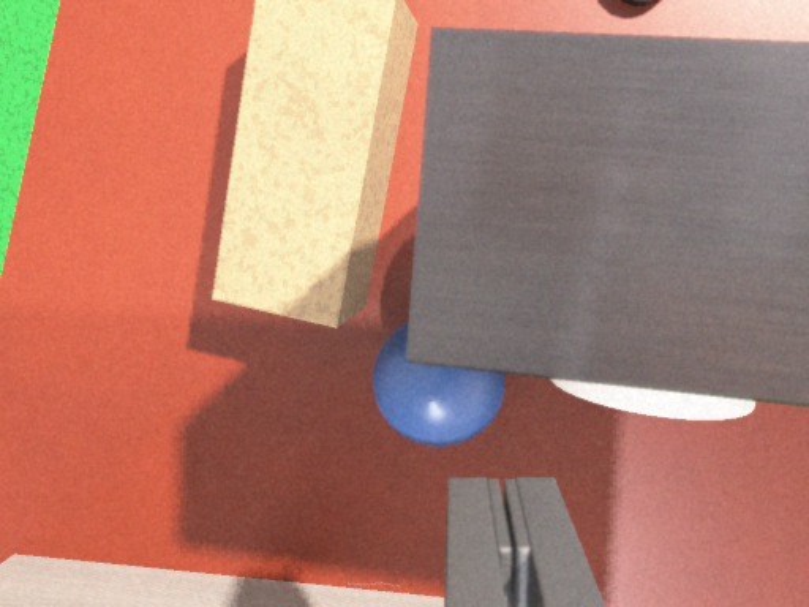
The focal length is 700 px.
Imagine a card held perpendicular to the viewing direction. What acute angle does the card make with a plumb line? 77 degrees
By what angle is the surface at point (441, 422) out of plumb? 65 degrees
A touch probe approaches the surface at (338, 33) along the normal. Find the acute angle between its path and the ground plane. 90 degrees
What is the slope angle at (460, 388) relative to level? 25 degrees
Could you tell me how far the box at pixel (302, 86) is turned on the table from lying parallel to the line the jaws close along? 78 degrees
